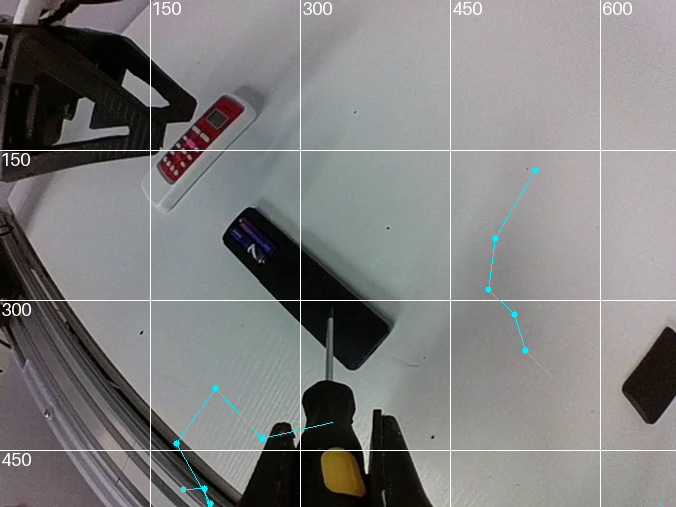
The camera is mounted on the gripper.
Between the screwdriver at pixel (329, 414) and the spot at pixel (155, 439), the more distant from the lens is the spot at pixel (155, 439).
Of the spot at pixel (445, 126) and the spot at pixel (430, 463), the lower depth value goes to the spot at pixel (430, 463).
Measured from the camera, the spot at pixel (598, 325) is 19 cm away.
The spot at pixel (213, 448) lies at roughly 24 cm from the camera.
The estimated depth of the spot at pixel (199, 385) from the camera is 26 cm.
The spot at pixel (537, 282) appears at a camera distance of 21 cm.
